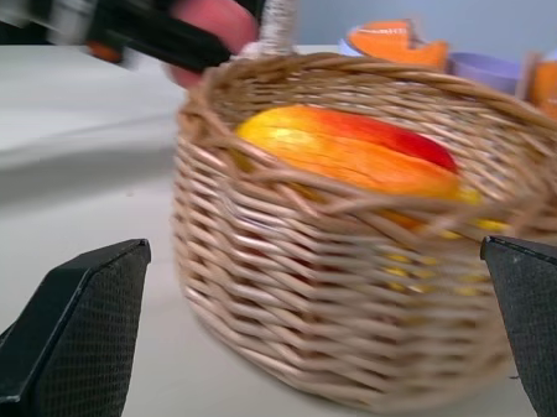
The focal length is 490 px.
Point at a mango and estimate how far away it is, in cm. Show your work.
Location: (345, 147)
Edges: (247, 121), (459, 179)
Span in pixels = sqrt((459 - 247)^2 + (179 - 121)^2) = 220 px
Physical span: about 10.3 cm
Distance from the camera = focal length * physical span / span in pixels = 490 * 10.3 / 220 = 22.9 cm
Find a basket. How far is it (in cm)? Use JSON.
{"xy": [375, 274], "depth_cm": 16.9}
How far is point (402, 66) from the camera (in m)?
0.303
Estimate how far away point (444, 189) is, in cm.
21.5
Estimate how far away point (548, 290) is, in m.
0.079
